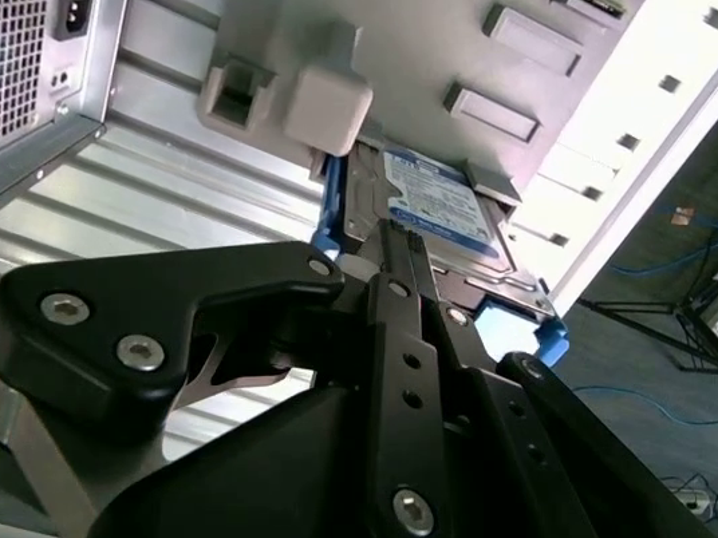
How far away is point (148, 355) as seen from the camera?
7.4 cm

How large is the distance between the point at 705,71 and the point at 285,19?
255 millimetres

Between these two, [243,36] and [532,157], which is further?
[532,157]

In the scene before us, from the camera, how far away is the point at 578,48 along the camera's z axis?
30.4cm

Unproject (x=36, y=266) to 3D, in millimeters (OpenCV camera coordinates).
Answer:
(-49, 0, 79)

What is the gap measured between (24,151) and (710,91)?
397 millimetres

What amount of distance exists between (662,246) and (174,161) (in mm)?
1288

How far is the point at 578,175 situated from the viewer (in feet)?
1.19

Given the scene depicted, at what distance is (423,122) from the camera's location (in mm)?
335

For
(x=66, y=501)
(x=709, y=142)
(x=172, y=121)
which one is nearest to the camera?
(x=66, y=501)

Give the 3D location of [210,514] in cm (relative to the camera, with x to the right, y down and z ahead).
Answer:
(-1.7, 2.8, 6.0)

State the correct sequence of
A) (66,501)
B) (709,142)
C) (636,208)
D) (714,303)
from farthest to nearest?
(714,303)
(709,142)
(636,208)
(66,501)

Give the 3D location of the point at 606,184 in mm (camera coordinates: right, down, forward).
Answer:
(169, -58, 364)

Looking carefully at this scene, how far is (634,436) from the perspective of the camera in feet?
5.29

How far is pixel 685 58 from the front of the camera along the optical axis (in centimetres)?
32.2

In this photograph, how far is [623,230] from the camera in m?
0.38

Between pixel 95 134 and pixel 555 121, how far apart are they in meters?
0.28

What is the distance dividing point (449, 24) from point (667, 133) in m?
0.16

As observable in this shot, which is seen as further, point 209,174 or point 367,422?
point 209,174

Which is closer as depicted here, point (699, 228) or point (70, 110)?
point (70, 110)

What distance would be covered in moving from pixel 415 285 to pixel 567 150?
10.40 inches

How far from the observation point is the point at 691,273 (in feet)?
4.39

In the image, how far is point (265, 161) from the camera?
35.6cm
